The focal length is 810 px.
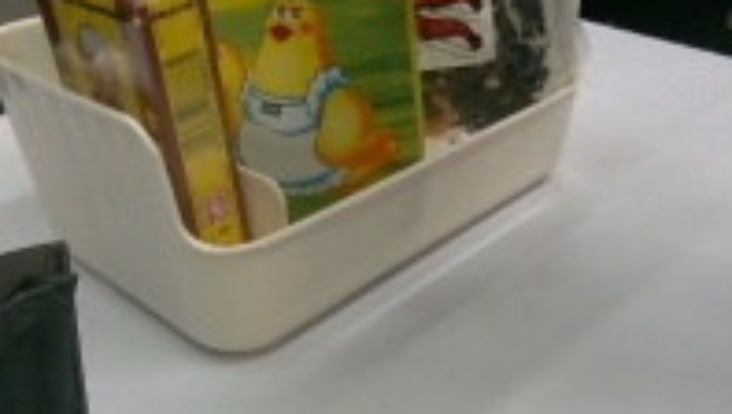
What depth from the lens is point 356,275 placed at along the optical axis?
12.19 inches

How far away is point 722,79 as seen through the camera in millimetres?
510

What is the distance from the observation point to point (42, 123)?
0.291 meters

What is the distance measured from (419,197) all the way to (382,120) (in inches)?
1.48

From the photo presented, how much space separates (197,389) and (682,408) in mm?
161

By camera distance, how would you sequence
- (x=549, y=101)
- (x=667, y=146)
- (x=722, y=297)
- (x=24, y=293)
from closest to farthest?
(x=24, y=293) → (x=722, y=297) → (x=549, y=101) → (x=667, y=146)

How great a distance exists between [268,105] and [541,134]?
0.132m

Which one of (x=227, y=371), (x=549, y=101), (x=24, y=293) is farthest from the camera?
(x=549, y=101)

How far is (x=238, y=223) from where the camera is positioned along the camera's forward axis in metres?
0.278

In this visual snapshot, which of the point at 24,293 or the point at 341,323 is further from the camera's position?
the point at 341,323

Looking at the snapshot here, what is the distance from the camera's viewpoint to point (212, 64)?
0.251m

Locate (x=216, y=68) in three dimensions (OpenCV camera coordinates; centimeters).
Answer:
(-4.6, -4.3, 25.3)

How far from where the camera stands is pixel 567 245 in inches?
13.53

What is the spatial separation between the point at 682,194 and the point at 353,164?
177 mm

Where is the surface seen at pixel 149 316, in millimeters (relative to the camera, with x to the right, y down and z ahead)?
(-82, 42, 305)

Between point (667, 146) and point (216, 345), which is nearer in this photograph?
point (216, 345)

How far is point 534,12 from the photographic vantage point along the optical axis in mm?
343

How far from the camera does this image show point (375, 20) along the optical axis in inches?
11.04

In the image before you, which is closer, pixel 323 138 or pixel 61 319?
pixel 61 319

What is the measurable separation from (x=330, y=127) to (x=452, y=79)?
0.081 metres

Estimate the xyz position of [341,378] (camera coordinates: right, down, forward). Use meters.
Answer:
(-0.008, 0.059, 0.273)

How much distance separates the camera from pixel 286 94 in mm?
293

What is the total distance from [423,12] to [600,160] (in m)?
0.133
